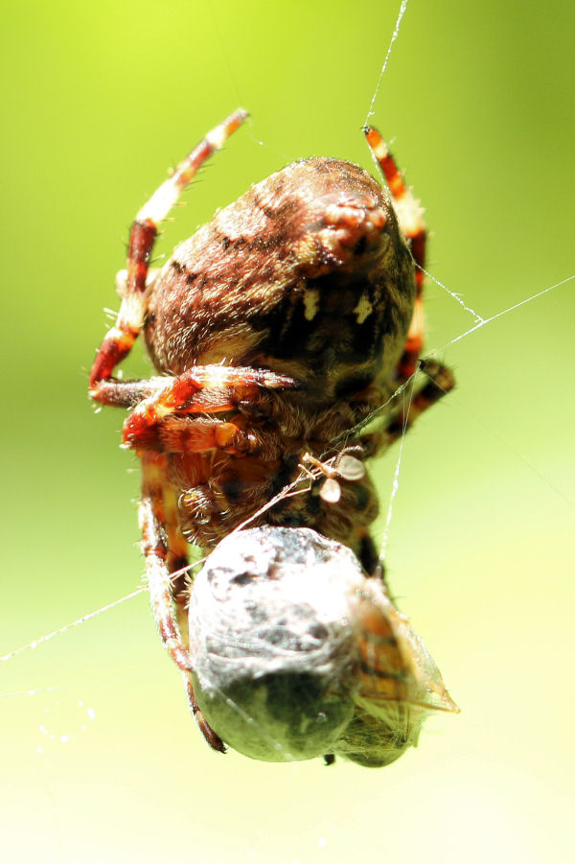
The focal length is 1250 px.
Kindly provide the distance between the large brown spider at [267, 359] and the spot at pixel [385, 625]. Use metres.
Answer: 0.014 m
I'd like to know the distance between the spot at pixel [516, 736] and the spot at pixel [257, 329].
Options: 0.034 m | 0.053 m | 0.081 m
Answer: 0.034 m
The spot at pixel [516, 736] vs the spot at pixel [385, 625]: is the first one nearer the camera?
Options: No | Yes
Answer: No
